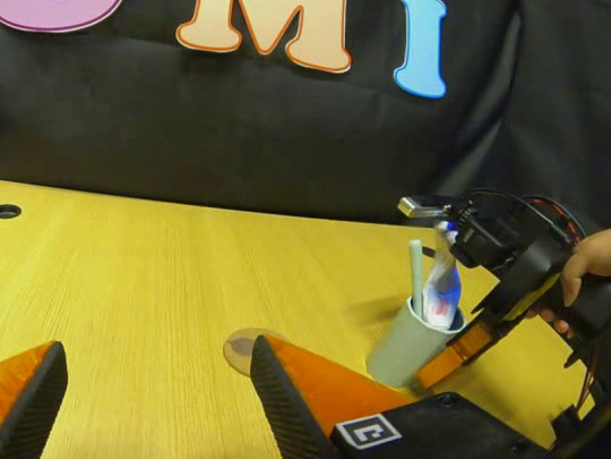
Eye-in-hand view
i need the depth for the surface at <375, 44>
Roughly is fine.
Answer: 66 cm.
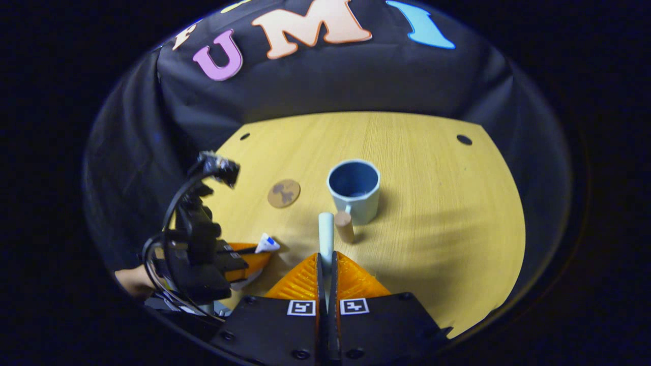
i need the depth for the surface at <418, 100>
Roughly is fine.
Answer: 41 cm.
